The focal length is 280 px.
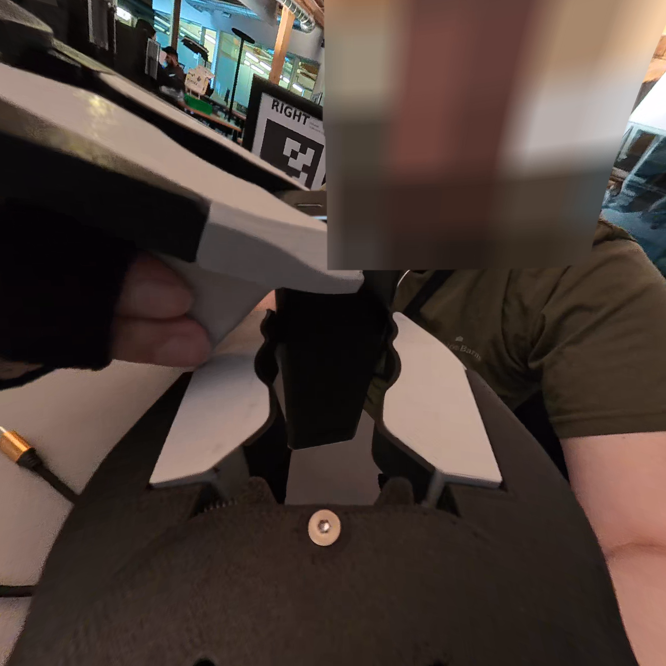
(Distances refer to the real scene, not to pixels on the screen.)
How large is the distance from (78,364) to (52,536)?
7.38 inches

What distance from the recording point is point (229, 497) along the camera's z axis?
0.067 meters

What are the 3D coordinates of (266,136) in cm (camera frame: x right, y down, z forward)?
(-16.7, -49.1, 69.7)

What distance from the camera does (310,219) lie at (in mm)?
79

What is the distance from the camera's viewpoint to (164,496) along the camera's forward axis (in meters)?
0.058

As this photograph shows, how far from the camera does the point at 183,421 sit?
0.074 m

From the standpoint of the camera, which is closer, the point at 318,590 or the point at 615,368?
the point at 318,590

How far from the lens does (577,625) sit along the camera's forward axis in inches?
1.67

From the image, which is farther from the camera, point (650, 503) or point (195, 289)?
point (650, 503)

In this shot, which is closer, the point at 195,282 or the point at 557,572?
the point at 557,572

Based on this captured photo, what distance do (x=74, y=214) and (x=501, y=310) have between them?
372mm

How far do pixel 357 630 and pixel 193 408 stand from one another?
0.061 m

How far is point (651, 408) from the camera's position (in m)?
0.216

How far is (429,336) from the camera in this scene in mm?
107

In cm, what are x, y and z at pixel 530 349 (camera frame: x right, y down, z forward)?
(21.7, 1.8, 30.7)

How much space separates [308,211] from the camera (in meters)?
0.091

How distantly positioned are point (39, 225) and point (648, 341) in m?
0.366

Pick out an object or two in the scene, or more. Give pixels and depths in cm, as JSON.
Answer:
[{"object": "white table", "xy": [54, 414], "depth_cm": 22.1}, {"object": "gold-tipped plug", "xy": [14, 449], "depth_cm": 18.6}]
